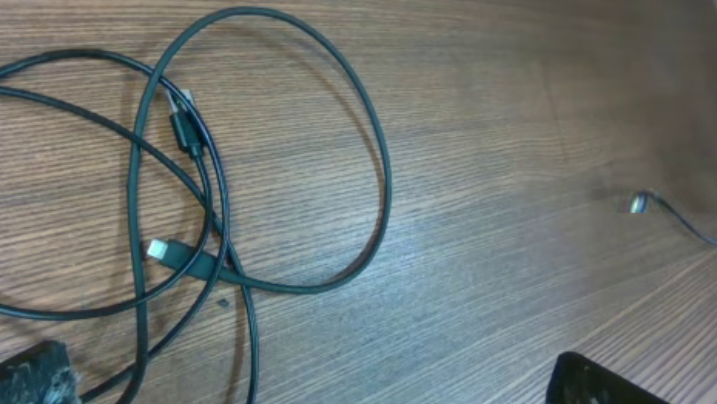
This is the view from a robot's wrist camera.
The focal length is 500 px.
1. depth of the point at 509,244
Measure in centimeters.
35.9 cm or so.
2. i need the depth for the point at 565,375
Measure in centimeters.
9.4 cm.
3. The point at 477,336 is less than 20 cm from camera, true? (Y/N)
N.
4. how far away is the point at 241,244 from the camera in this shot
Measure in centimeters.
24.0 cm or so.
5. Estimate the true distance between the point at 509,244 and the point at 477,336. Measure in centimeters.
approx 7.3 cm
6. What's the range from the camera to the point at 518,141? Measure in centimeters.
Close to 39.1 cm.
